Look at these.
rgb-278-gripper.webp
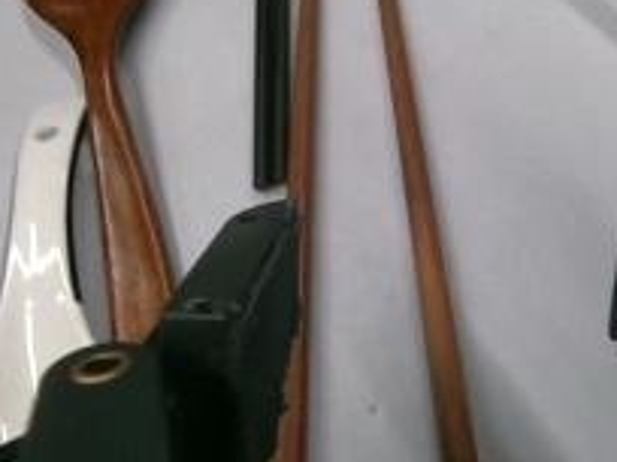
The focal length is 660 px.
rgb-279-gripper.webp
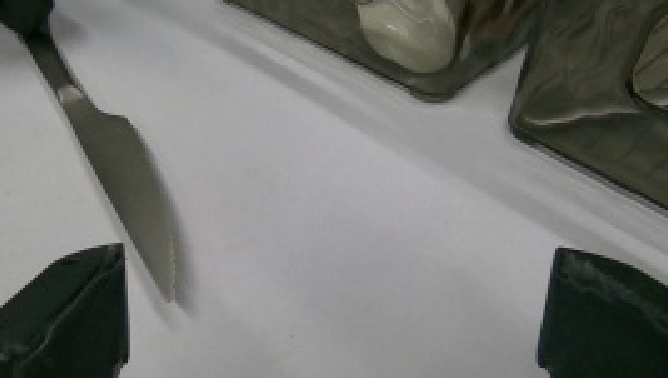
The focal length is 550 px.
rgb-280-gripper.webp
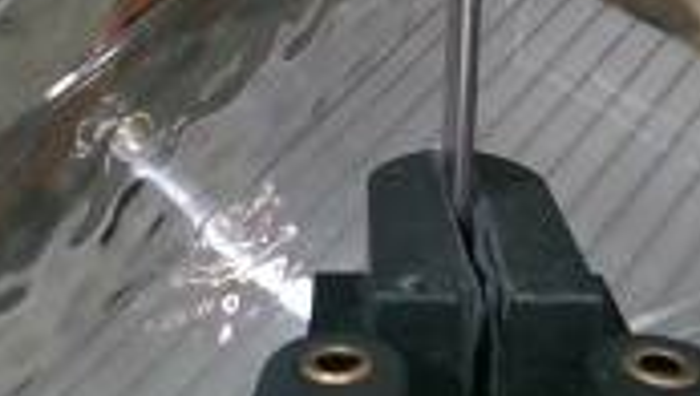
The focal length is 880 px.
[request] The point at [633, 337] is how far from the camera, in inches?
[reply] 2.9 inches
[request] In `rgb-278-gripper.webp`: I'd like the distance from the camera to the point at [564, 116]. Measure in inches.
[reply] 6.3 inches
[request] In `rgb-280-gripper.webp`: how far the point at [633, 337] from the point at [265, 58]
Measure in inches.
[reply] 5.8 inches
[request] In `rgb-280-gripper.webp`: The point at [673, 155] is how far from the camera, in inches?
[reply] 9.2 inches
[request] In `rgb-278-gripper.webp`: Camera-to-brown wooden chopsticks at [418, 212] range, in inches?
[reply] 6.0 inches
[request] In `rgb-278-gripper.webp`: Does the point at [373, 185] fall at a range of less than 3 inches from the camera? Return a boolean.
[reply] false
